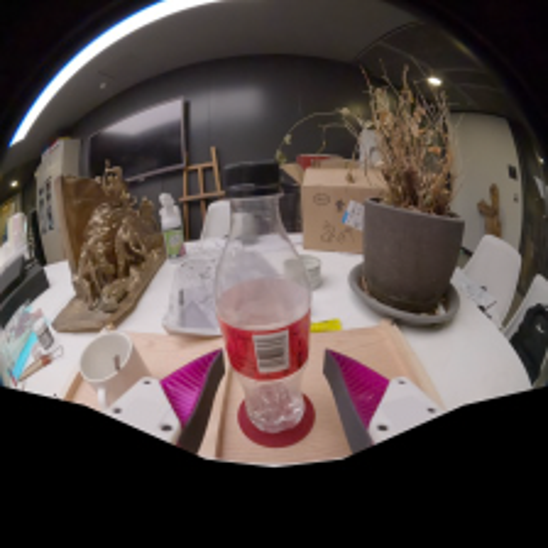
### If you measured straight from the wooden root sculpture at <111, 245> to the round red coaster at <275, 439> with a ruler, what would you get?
Around 58.4cm.

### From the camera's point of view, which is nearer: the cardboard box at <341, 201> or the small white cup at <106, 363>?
The small white cup.

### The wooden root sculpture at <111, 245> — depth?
Around 45.2cm.

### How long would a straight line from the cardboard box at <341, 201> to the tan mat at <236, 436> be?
Around 62.4cm.

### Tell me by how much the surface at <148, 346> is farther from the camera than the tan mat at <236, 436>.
Around 13.1cm.

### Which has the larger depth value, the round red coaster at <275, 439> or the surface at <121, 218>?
The surface at <121, 218>.

